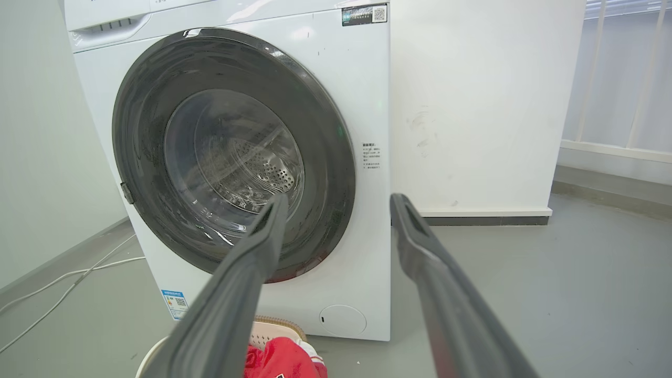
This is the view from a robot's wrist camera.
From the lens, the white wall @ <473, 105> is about 93 cm away.
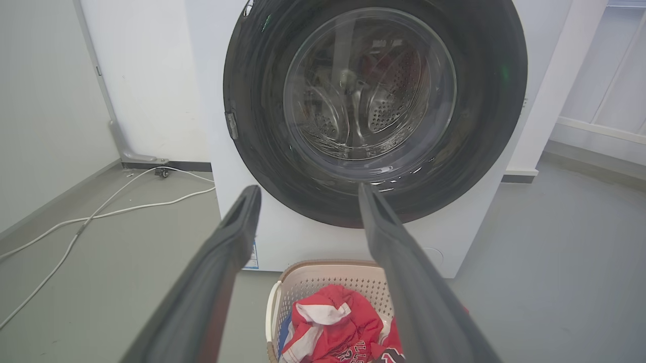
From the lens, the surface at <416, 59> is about 43 cm away.
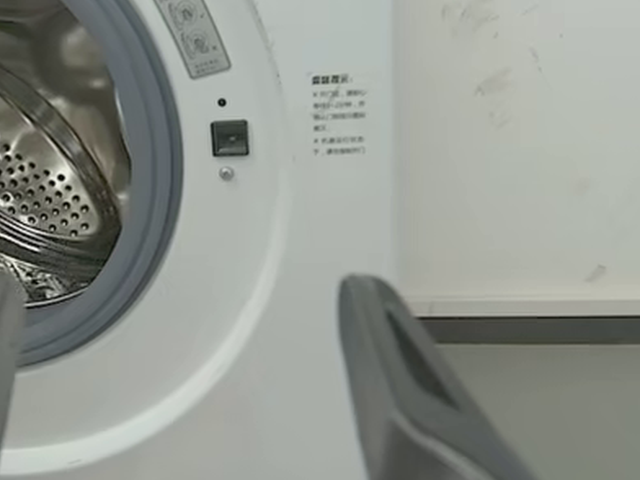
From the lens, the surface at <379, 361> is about 9 cm away.
